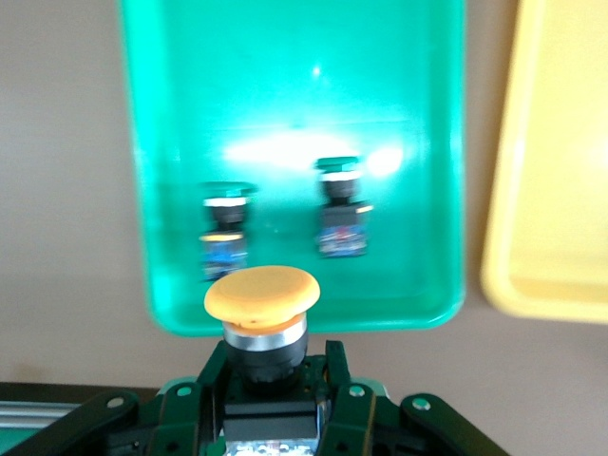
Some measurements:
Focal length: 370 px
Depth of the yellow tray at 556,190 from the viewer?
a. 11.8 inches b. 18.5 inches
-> a
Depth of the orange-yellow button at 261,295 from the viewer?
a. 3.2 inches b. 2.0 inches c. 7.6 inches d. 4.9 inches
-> d
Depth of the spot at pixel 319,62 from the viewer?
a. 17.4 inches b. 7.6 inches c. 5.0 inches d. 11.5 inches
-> d
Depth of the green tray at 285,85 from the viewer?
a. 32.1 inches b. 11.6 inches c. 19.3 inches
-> b
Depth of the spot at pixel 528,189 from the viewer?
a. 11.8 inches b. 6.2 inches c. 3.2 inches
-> a
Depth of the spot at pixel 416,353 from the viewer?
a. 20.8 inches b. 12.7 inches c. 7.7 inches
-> b
